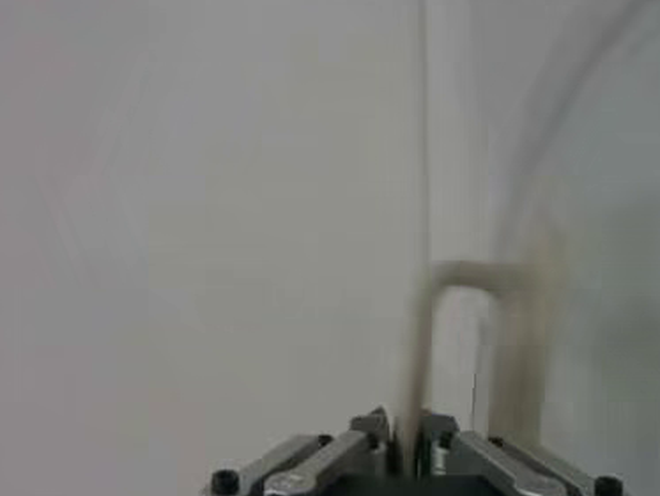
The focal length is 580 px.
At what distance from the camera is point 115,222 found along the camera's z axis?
570mm

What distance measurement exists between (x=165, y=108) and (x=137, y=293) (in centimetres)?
17.7

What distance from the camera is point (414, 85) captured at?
0.584 metres

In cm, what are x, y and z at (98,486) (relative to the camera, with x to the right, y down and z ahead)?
(-21.8, 22.4, 55.5)

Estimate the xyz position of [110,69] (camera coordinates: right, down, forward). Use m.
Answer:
(-0.207, -0.168, 0.579)

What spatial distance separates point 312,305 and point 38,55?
34.9cm

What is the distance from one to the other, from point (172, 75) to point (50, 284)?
0.749ft

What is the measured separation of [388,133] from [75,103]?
11.78 inches

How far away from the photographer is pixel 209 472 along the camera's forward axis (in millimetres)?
558

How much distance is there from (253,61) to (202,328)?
0.863ft

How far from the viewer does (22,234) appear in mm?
567

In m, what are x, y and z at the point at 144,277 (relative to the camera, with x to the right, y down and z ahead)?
(-0.175, 0.028, 0.567)

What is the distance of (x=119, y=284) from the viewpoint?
1.858 feet

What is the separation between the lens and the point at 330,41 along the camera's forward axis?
585mm

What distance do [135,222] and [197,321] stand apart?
0.362 ft

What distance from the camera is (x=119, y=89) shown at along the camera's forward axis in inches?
22.76

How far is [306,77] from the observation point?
1.912ft

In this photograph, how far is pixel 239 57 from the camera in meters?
0.582
